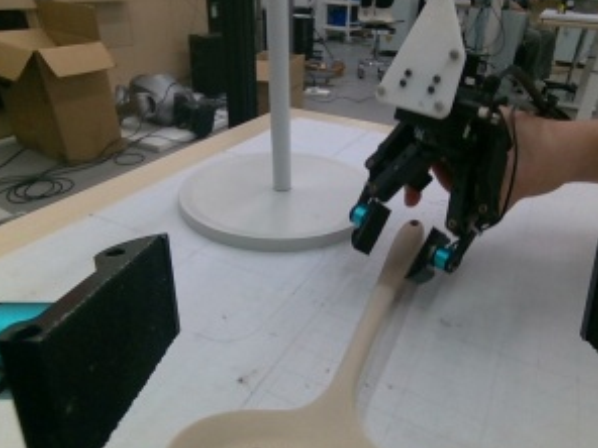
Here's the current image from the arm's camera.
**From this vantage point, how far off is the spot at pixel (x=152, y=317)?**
8.5 cm

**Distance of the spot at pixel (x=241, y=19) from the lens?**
139.3 cm

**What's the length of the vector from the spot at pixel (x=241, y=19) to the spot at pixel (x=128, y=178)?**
104.7 cm

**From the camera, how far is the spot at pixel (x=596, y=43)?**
267.4 cm

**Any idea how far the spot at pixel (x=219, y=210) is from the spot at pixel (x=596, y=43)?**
322.5 cm

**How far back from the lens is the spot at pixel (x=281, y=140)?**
43.5 cm

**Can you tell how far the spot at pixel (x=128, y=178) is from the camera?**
52.7 cm

